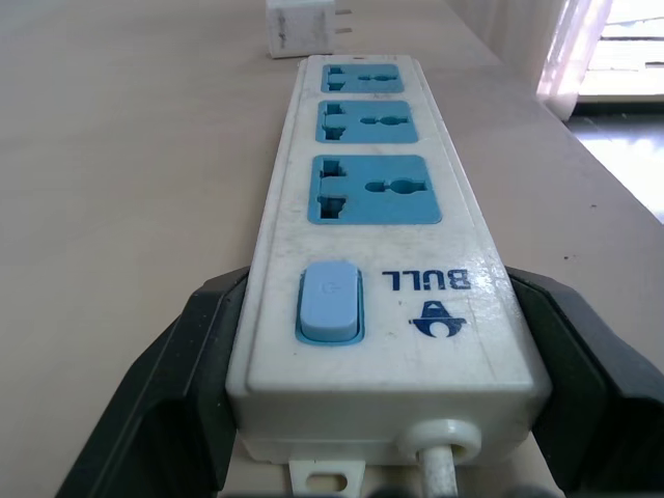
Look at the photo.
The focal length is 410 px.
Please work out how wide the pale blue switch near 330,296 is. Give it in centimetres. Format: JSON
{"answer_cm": 1.1}
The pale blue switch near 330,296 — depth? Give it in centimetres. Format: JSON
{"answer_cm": 7.8}
